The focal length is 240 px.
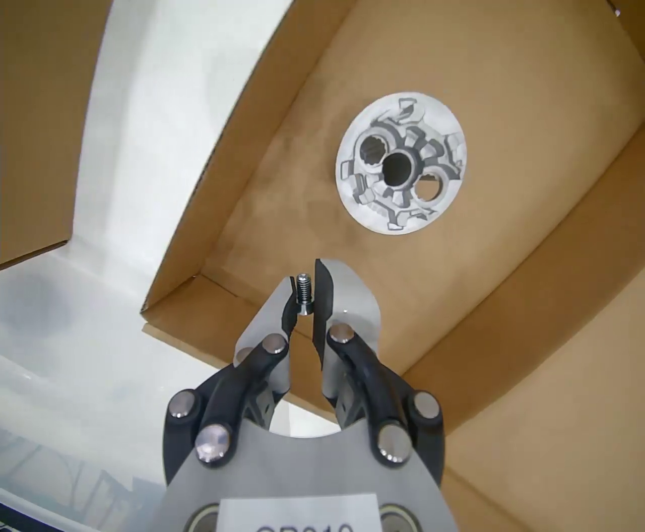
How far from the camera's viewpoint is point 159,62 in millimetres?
138

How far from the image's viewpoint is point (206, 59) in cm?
13.9

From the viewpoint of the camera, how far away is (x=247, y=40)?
13.5cm

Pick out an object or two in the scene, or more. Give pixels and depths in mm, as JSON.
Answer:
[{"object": "small silver bolt", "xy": [302, 293], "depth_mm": 118}, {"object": "round toothed metal hub", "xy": [401, 163], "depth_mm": 106}]

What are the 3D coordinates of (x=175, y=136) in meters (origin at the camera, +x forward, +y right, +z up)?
(0.155, -0.091, 0.085)

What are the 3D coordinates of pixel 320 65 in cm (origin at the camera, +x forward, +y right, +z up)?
(13.8, 0.3, 11.9)

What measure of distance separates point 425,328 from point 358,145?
6.50 inches

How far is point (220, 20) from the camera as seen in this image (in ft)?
0.429

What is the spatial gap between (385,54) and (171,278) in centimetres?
18.2

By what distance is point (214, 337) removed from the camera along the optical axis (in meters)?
0.150

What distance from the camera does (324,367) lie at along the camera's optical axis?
0.091m

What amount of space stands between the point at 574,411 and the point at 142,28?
0.362 metres

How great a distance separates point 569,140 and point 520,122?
1.60 inches

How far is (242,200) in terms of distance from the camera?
0.547ft

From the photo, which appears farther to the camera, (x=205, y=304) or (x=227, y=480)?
(x=205, y=304)

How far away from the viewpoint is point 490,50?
0.436 ft

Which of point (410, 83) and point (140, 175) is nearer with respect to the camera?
point (410, 83)
